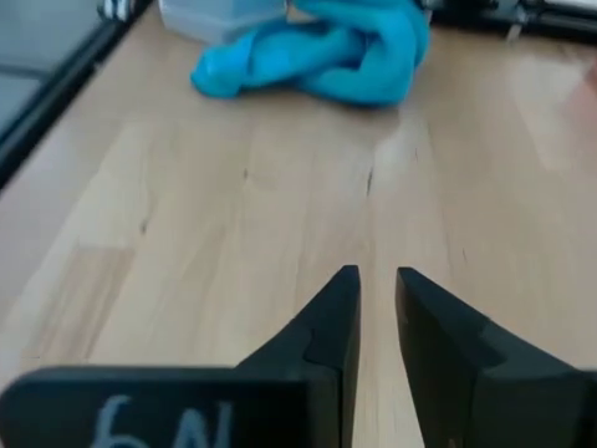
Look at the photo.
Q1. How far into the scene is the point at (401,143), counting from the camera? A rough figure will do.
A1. 13 in

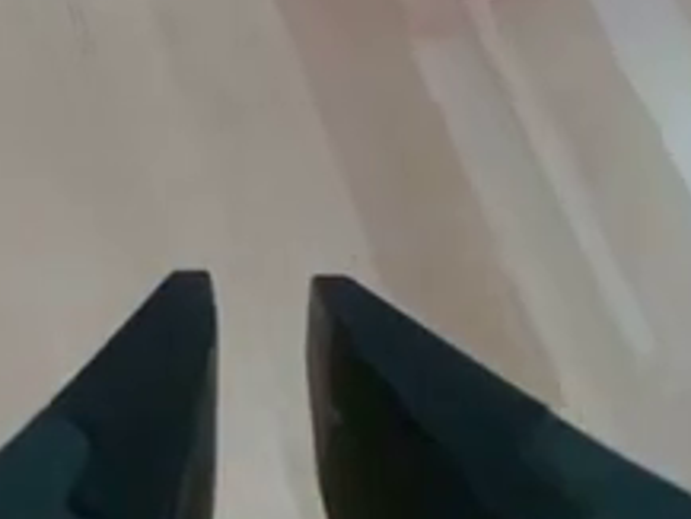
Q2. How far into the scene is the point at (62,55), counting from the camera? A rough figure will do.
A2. 12 in

